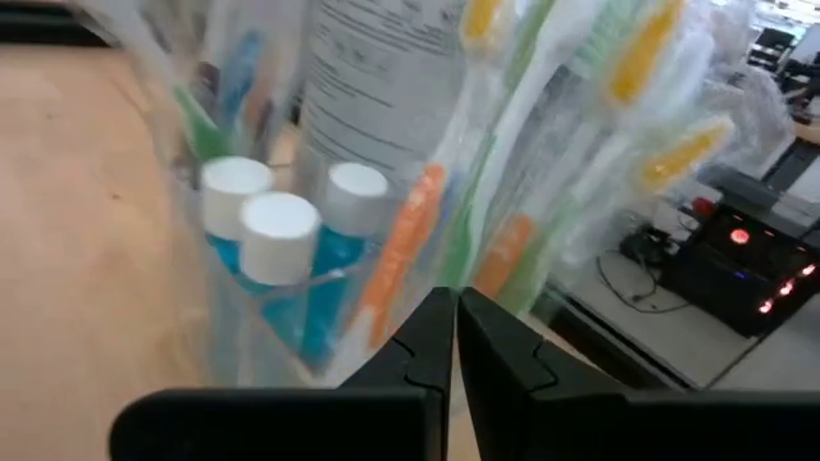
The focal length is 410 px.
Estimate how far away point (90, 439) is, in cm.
14.7
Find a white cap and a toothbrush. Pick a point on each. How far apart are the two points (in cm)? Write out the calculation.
White cap: at (279, 217), depth ≈ 12.2 cm
Toothbrush: at (565, 30), depth ≈ 10.6 cm
Offset in the image plane ≈ 9.2 cm
Depth offset = 12.2 − 10.6 = 1.6 cm
Distance = √(offset in the image plane² + depth offset²) = √(9.2² + 1.6²) = 9.3 cm
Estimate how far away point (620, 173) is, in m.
0.112
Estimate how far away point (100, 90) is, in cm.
34.7
